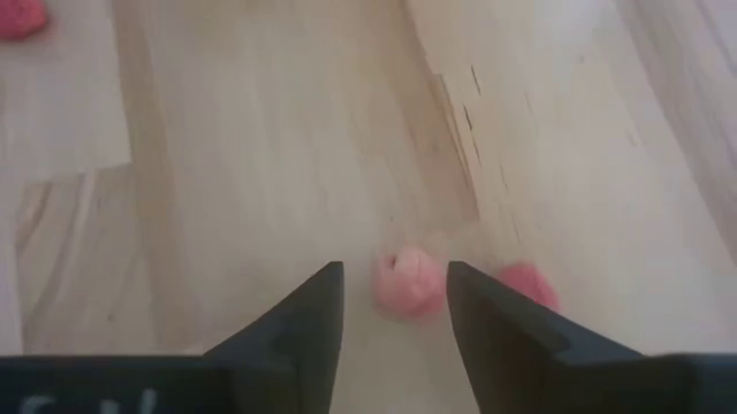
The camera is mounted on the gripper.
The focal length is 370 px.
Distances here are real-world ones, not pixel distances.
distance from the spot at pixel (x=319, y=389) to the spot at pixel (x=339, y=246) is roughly 0.085m
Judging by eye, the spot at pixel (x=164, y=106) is 0.163m from the camera.
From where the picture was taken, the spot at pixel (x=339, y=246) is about 0.155m away.
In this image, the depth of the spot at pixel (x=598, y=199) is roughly 0.171m.
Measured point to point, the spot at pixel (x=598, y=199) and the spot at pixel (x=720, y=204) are 0.062m apart.
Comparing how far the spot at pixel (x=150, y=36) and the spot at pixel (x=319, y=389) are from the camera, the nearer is the spot at pixel (x=319, y=389).
